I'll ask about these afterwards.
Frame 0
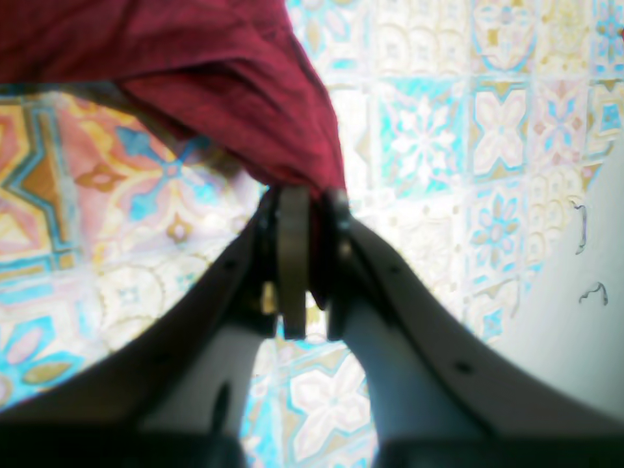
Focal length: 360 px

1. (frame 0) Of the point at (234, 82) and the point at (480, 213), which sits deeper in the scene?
the point at (480, 213)
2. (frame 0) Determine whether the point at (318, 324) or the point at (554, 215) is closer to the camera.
the point at (318, 324)
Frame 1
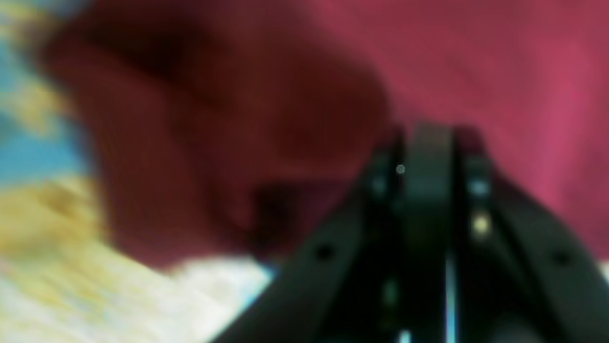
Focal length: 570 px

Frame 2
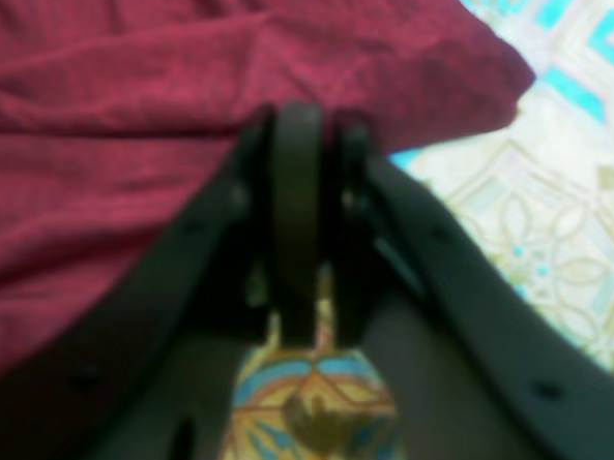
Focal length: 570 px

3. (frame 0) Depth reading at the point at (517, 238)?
33.6 cm
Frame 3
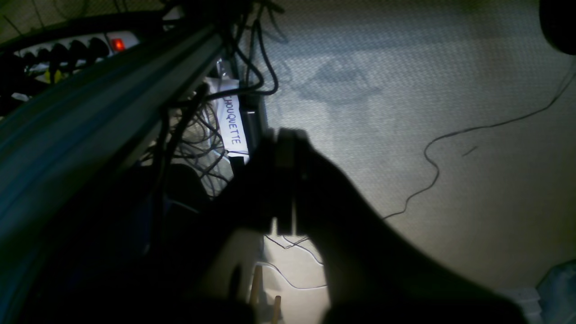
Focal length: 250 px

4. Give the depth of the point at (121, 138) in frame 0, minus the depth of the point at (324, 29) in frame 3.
-36.4 cm
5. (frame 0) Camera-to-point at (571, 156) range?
36.1 cm
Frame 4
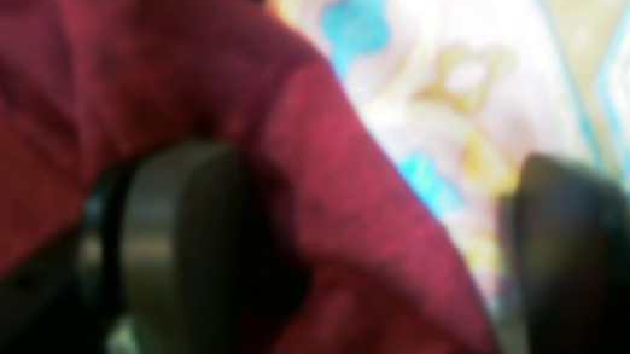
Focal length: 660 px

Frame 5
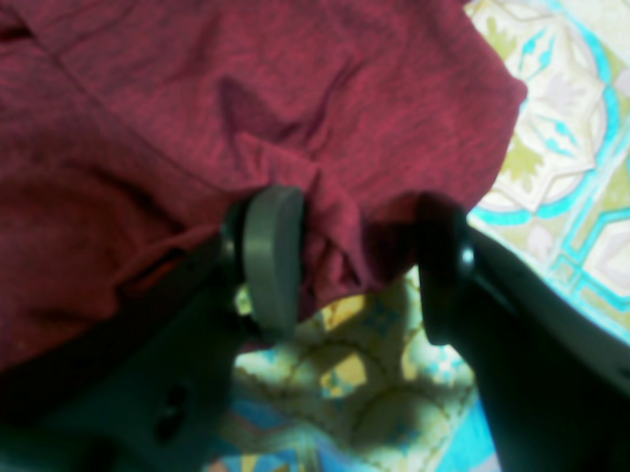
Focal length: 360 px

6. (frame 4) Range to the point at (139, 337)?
8.5 cm
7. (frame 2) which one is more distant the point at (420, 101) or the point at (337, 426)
the point at (337, 426)
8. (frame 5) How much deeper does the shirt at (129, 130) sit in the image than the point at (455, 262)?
2.9 cm
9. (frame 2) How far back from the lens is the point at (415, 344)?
8.2 cm
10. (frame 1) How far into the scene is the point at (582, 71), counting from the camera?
17.8 cm
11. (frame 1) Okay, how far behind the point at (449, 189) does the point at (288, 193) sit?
9.6 cm
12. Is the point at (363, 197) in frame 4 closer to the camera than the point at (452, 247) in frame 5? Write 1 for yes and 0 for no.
0
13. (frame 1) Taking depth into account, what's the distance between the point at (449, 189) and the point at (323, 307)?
3.1 cm
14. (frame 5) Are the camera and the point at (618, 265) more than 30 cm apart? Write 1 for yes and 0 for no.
0
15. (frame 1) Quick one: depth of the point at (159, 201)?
18.8 cm
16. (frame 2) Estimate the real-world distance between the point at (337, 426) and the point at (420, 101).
10.3 cm
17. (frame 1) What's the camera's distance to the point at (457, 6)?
17.5 cm
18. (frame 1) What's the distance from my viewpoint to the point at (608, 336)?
6.0 cm
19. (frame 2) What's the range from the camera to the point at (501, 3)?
16.0 cm
